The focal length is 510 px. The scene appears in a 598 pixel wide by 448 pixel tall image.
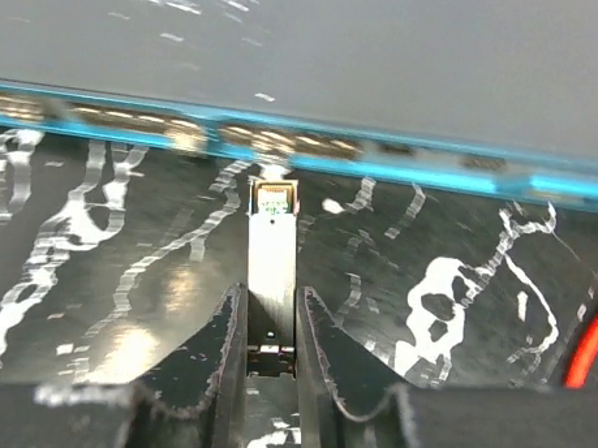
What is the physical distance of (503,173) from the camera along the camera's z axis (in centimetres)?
21.2

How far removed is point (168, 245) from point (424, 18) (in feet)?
0.47

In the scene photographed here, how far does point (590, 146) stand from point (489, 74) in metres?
0.04

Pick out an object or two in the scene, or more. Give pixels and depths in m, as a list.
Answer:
- plug (271, 246): 0.143 m

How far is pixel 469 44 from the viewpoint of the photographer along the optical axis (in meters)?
0.20

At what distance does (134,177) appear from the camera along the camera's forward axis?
0.768ft

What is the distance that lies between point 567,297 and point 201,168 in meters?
0.17

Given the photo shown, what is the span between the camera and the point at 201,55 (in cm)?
20.0

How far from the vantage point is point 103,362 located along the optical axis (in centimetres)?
21.5

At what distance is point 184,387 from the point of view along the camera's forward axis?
0.08m

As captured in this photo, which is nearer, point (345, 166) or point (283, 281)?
point (283, 281)

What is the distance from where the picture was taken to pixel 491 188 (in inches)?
8.82

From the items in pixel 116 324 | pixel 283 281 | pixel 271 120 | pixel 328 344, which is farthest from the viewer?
pixel 116 324

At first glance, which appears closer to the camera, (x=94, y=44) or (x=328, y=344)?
(x=328, y=344)

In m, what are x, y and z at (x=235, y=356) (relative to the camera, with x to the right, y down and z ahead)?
(-0.012, 0.024, 0.093)

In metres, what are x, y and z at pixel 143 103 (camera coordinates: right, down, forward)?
(-0.060, -0.047, 0.196)

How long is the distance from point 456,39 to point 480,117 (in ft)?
0.11

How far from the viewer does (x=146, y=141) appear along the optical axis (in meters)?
0.23
